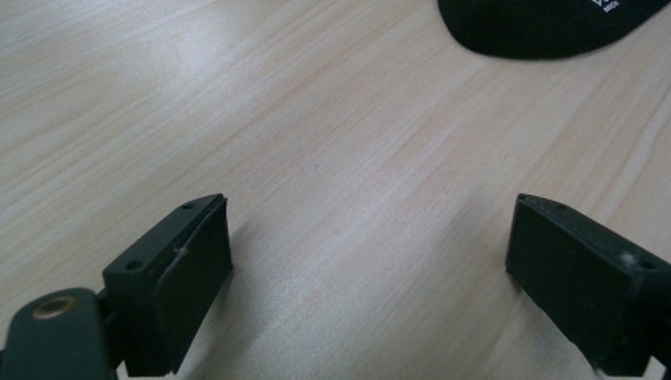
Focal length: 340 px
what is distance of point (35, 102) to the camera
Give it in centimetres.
The camera is 13.5 centimetres from point (35, 102).
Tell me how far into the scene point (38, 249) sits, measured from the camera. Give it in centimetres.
About 10.8 centimetres.
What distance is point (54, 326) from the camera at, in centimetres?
Estimated at 5.3 centimetres.
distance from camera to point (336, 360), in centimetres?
I'd estimate 9.6 centimetres.
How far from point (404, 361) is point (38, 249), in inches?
~4.7 inches
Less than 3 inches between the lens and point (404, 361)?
No.
